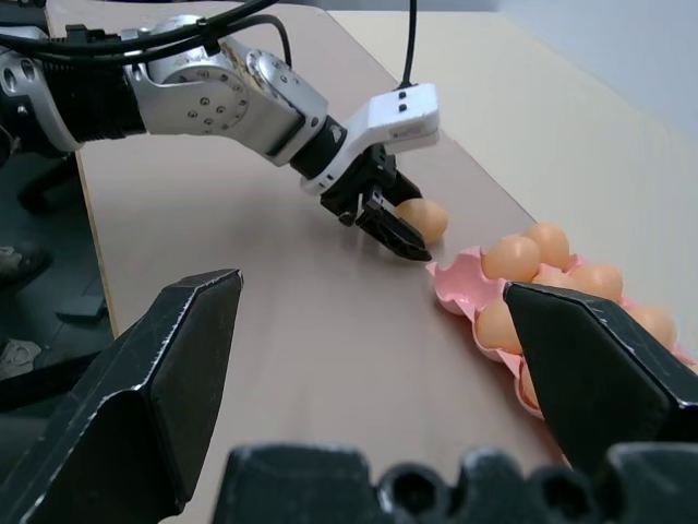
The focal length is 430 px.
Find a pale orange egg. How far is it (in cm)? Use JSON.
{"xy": [551, 239], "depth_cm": 34.6}
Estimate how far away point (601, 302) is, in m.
0.07
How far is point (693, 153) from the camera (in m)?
0.59
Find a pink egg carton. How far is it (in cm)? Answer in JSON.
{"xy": [464, 288], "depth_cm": 33.2}
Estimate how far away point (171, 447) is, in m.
0.06
